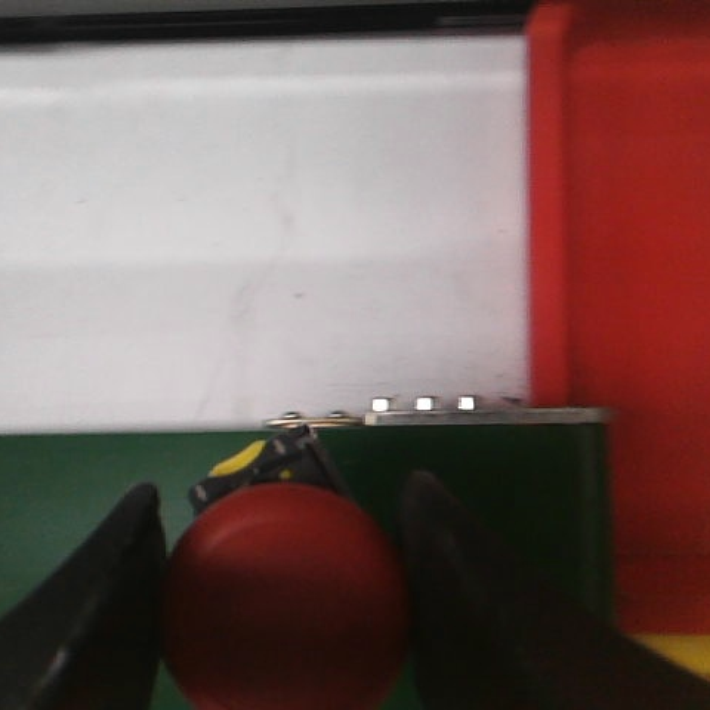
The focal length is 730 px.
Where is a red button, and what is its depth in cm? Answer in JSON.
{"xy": [286, 607], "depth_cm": 9.7}
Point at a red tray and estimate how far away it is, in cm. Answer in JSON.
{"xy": [648, 222], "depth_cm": 30.4}
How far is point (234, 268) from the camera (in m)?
0.319
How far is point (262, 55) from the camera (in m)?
0.333
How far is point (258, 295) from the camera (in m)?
0.316
